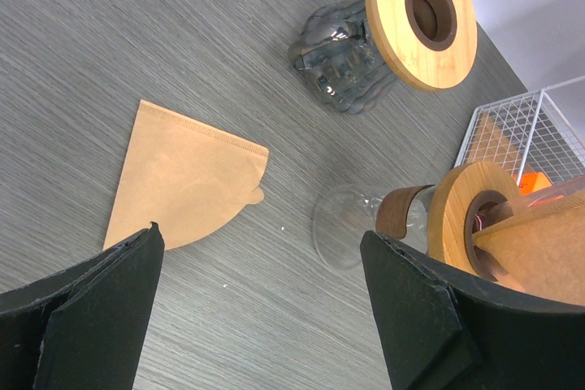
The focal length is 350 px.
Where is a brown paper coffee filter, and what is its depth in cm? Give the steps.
Position in the image: (193, 166)
Edge pixels: (121, 173), (245, 204)
Size in pixels = √((245 - 121)² + (204 - 173)²) = 128 px
Real size ≈ 9.6 cm
Distance = focal length × real size / size in pixels = 350 × 9.6 / 128 = 26.2 cm
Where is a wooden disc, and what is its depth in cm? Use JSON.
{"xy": [422, 28], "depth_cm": 28.5}
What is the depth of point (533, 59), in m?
0.525
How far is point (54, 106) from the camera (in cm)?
24.4
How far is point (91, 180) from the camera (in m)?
0.252
